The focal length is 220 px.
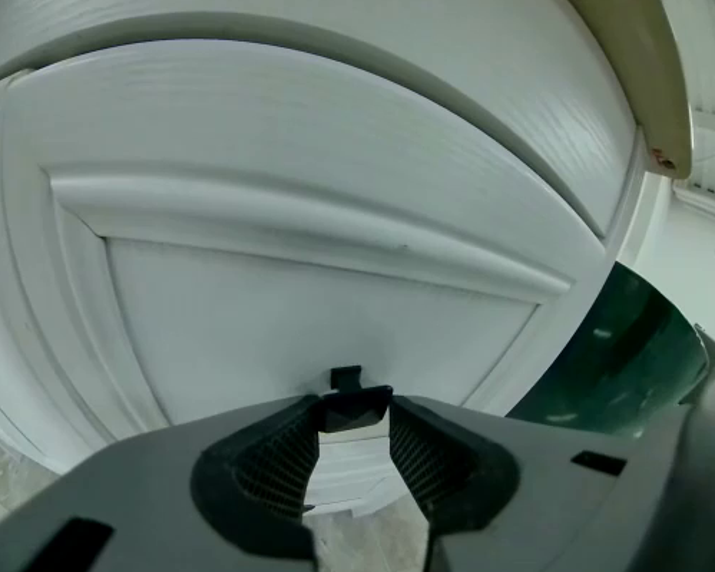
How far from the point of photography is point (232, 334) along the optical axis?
0.083 meters

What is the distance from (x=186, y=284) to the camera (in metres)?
0.068

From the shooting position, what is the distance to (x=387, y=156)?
5.7 centimetres

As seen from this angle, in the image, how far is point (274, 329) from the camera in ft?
0.286

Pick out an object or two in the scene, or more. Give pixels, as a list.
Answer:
- small black handle [347, 383]
